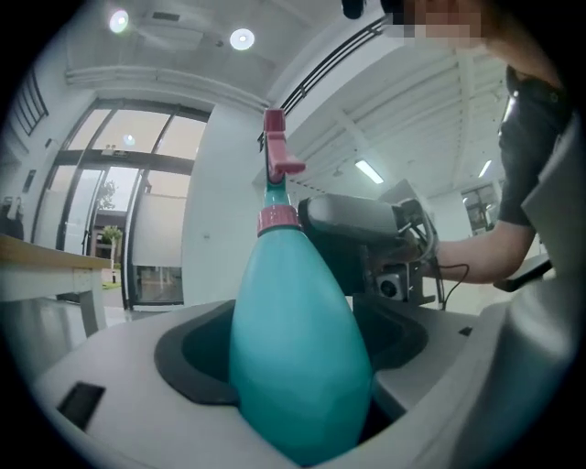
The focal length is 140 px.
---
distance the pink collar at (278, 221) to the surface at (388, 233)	7.2 centimetres.
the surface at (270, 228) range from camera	8.2 centimetres.
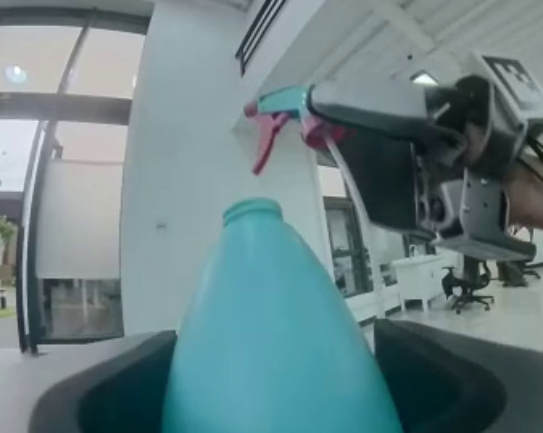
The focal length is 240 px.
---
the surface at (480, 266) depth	232.3 centimetres.
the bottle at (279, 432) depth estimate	5.0 centimetres.
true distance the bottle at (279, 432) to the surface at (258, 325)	2.9 centimetres.
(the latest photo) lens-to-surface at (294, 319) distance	7.0 centimetres.
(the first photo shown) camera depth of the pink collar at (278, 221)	8.2 centimetres.
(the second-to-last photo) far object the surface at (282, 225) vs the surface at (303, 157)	The surface at (303, 157).
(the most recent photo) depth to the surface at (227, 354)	6.5 centimetres.
